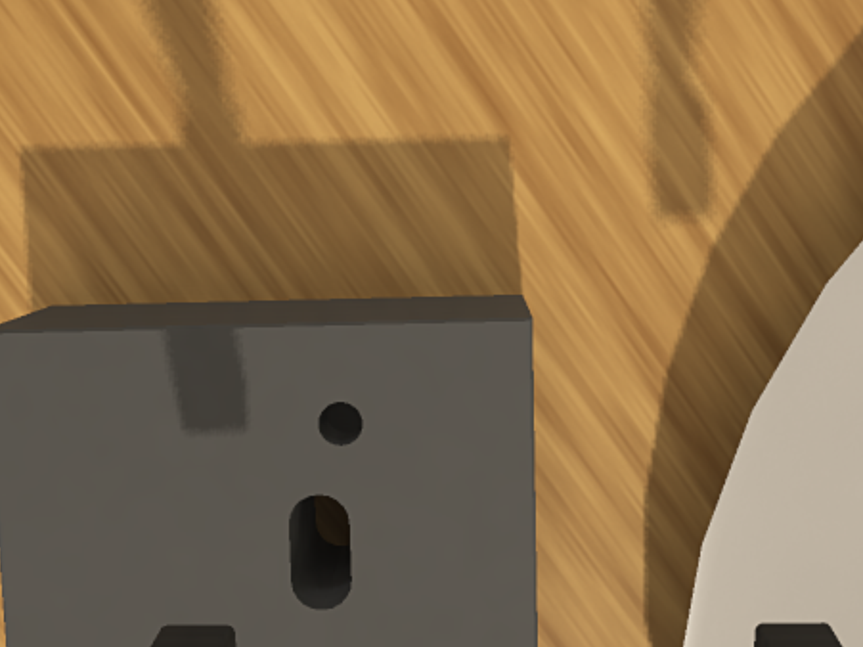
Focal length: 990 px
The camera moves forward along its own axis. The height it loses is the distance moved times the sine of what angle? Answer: 80 deg
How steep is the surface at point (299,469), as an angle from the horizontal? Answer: 0 deg
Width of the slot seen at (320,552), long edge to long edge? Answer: 0.01 meters
